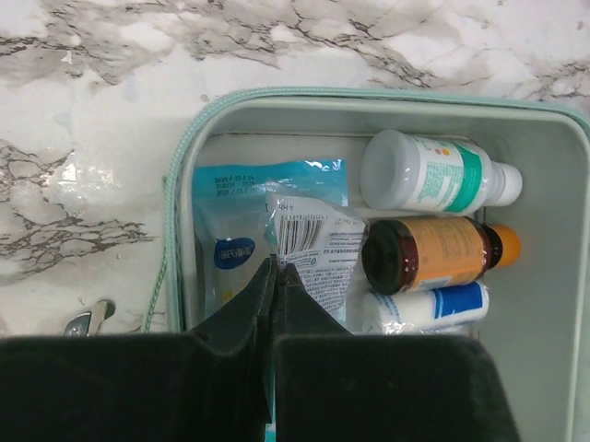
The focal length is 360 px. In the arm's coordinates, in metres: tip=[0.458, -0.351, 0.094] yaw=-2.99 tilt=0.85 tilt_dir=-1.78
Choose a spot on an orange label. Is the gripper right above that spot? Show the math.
Orange label: pixel (449, 243)
Going straight down, the gripper lands at: (253, 254)
Offset right in the picture ≈ 0.108 m
Offset up in the picture ≈ 0.003 m
Picture right, in the arm's axes = (cos(yaw), sin(yaw)) = (cos(-2.99), sin(-2.99)) = (-0.989, -0.151)
Picture up, in the arm's axes = (-sin(yaw), cos(yaw)) = (0.151, -0.989)
Move = offset right × picture right + offset up × picture up = 0.108 × (-0.989, -0.151) + 0.003 × (0.151, -0.989) = (-0.106, -0.019) m
New position = tip + move = (0.458, -0.351) + (-0.106, -0.019) = (0.352, -0.370) m
Length of the move = √((-0.106)² + (-0.019)²) = 0.108 m
Lined up (within 0.02 m)? 0.108 ≥ 0.02, so no
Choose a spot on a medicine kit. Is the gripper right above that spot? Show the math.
Medicine kit: pixel (533, 331)
Going straight down, the gripper lands at: (253, 254)
Offset right in the picture ≈ 0.175 m
Offset up in the picture ≈ -0.056 m
Picture right, in the arm's axes = (cos(yaw), sin(yaw)) = (cos(-2.99), sin(-2.99)) = (-0.989, -0.151)
Picture up, in the arm's axes = (-sin(yaw), cos(yaw)) = (0.151, -0.989)
Move = offset right × picture right + offset up × picture up = 0.175 × (-0.989, -0.151) + (-0.056) × (0.151, -0.989) = (-0.182, 0.029) m
New position = tip + move = (0.458, -0.351) + (-0.182, 0.029) = (0.276, -0.322) m
Length of the move = √((-0.182)² + 0.029²) = 0.184 m
Lined up (within 0.02 m)? 0.184 ≥ 0.02, so no
